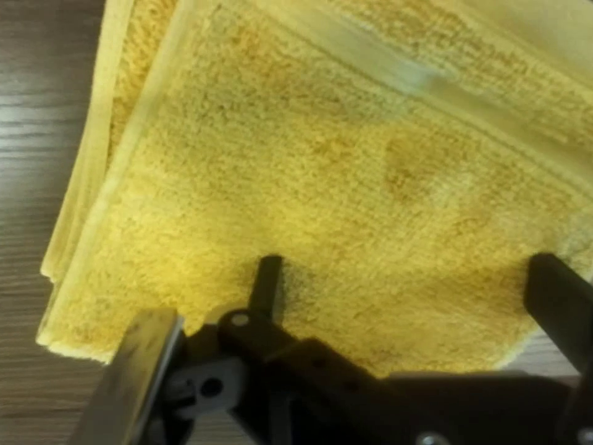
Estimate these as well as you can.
1. camera to the spot at [21, 315] distance pls
A rough figure will do.
0.20 metres
2. Please compute the straight-line distance between the spot at [584, 333] and the spot at [21, 315]. A rough figure will do.
0.21 metres
3. How far apart, point to point, are the spot at [133, 390] and the spot at [527, 422]? A rough figure will do.
0.07 metres
